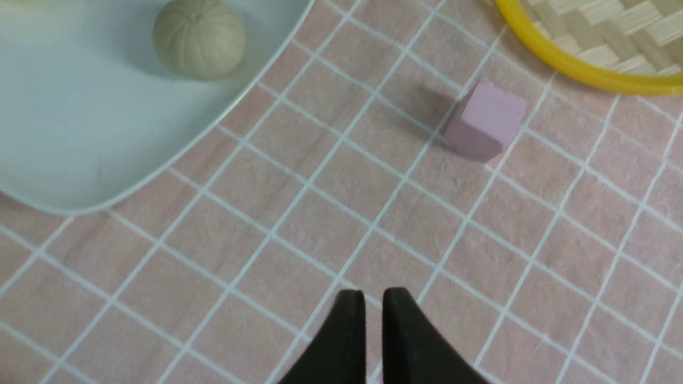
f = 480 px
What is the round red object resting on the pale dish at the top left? The round object on the pale dish is a dull olive-beige, not red.
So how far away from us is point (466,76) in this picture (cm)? ~34.6 cm
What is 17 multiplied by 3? It is 51
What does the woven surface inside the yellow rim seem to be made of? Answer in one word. Bamboo
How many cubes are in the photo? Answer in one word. One
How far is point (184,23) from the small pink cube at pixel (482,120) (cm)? ~18.4 cm
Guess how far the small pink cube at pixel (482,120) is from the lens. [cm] ~29.8 cm
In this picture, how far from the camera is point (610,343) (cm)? ~30.7 cm
